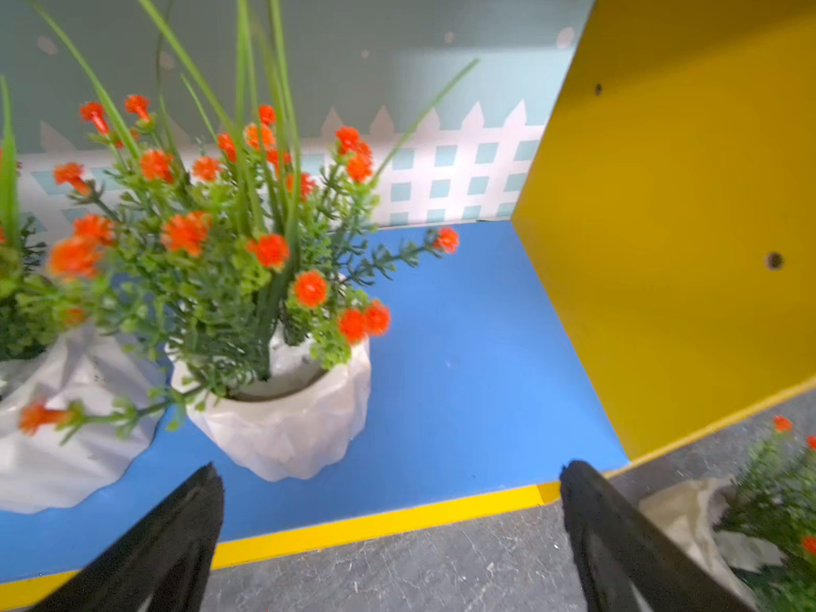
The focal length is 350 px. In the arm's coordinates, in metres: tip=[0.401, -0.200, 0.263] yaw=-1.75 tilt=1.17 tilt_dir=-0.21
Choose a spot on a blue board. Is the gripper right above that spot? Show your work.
Blue board: pixel (484, 409)
Going straight down, the gripper lands at: (370, 564)
Offset right in the image ≈ 0.066 m
Offset up in the image ≈ 0.065 m
Image right, in the arm's axes = (cos(yaw), sin(yaw)) = (cos(-1.75), sin(-1.75)) = (-0.178, -0.984)
Image up, in the arm's axes = (-sin(yaw), cos(yaw)) = (0.984, -0.178)
Move = offset right * image right + offset up * image up = 0.066 * (-0.178, -0.984) + 0.065 * (0.984, -0.178) = (0.052, -0.077) m
New position = tip + move = (0.401, -0.200) + (0.052, -0.077) = (0.453, -0.277) m
Distance to move = sqrt(0.052^2 + (-0.077)^2) = 0.093 m
Lined up (within 0.02 m)? 0.093 >= 0.02, so no
